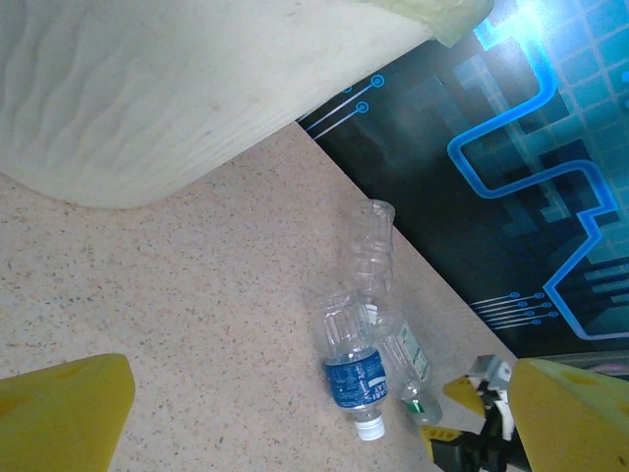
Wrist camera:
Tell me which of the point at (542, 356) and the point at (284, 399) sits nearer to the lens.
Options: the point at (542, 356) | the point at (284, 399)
the point at (284, 399)
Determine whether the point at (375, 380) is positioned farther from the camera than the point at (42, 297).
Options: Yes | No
Yes
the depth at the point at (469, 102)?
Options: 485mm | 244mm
485mm
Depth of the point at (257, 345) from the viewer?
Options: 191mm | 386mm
386mm
